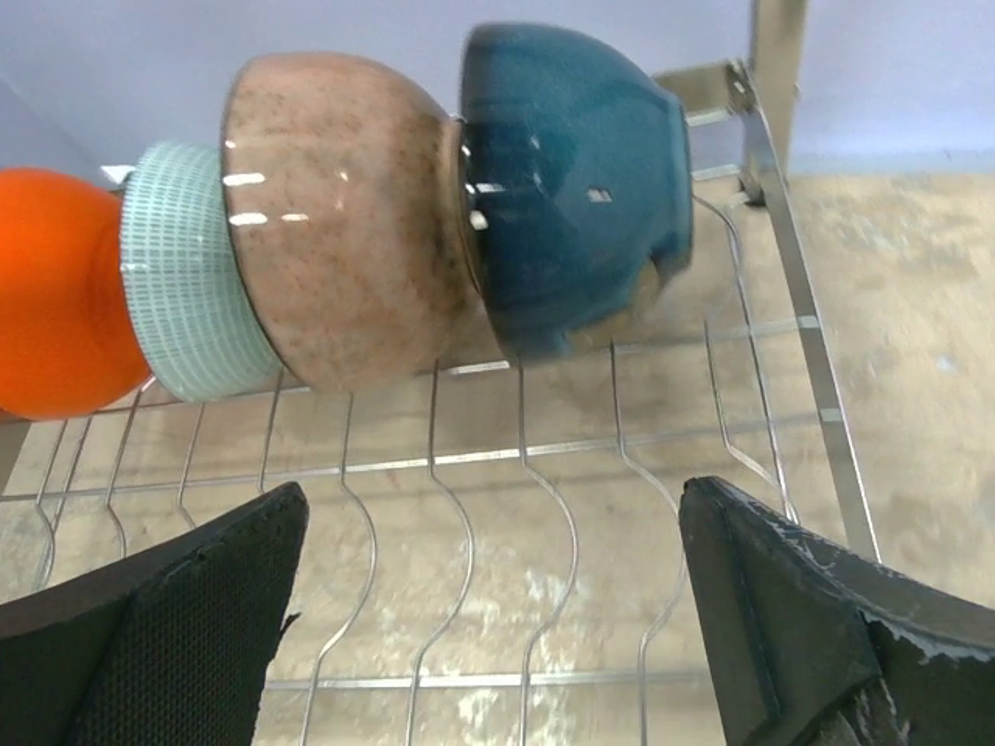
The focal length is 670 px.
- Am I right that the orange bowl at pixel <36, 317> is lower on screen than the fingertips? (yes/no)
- No.
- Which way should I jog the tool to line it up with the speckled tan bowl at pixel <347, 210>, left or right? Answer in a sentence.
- From the hand's current position, the speckled tan bowl at pixel <347, 210> is to the left.
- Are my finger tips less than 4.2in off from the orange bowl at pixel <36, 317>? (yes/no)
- no
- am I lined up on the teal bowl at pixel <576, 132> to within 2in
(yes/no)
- yes
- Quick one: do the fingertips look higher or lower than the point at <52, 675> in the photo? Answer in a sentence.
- In the photo, the fingertips appear higher than the point at <52, 675>.
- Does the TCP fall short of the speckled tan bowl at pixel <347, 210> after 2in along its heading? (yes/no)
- yes
